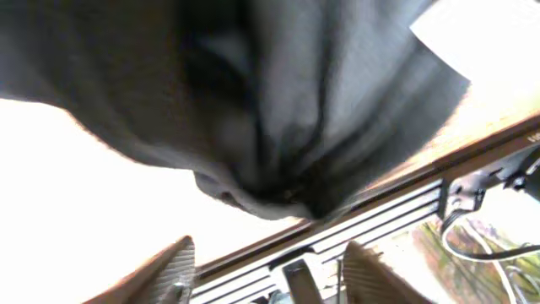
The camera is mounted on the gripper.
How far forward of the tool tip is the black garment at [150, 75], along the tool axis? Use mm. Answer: 44 millimeters
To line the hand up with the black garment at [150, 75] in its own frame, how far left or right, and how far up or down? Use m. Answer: 0.049 meters to the left, 0.051 meters up
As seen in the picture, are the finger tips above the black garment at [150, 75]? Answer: no
